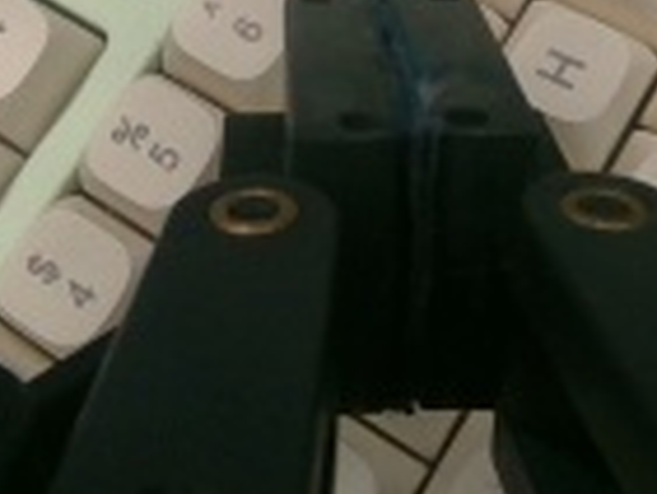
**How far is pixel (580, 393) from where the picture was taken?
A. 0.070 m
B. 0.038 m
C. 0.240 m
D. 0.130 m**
A.

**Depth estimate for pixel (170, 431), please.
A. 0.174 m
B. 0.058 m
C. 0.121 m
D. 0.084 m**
B.

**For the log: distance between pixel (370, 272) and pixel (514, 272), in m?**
0.013 m.

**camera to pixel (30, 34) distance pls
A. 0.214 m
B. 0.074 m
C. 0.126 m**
C.

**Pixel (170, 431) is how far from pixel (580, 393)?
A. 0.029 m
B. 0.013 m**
A.

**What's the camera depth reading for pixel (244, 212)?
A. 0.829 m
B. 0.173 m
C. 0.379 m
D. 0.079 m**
D.

